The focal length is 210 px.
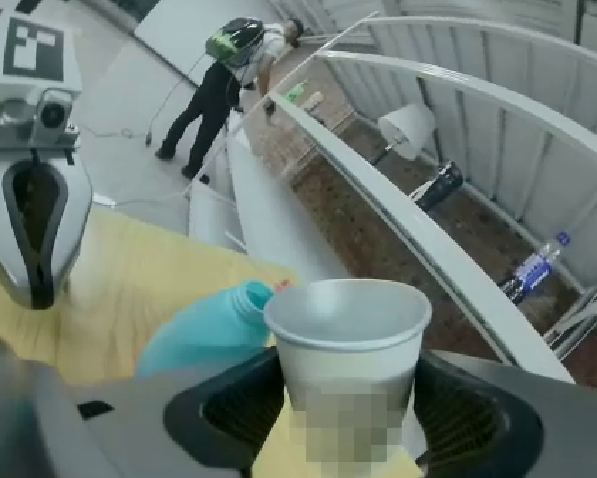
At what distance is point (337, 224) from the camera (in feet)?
4.49

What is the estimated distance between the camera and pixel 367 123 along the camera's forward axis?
147.9cm

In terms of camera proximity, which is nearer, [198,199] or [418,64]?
[418,64]

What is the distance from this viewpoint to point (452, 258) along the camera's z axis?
306mm

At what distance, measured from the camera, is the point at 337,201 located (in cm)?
144.5

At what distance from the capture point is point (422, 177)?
3.549ft

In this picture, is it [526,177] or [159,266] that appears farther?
[526,177]

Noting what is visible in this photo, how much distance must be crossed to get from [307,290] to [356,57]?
1.19 meters

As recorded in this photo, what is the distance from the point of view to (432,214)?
969mm

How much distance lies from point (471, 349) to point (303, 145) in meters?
2.03

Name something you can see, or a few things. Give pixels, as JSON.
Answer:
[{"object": "paper cup", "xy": [344, 346]}]

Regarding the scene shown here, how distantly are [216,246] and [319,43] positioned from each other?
4869 mm

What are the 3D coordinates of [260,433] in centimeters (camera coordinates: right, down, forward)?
(-2.0, 8.0, 7.4)

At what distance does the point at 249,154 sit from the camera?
4.880ft

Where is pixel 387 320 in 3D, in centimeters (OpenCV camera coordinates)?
(4.1, 3.9, 9.1)

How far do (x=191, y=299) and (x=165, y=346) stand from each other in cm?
14.2

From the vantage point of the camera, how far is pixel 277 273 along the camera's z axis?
1.421ft

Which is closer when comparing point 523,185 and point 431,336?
point 523,185
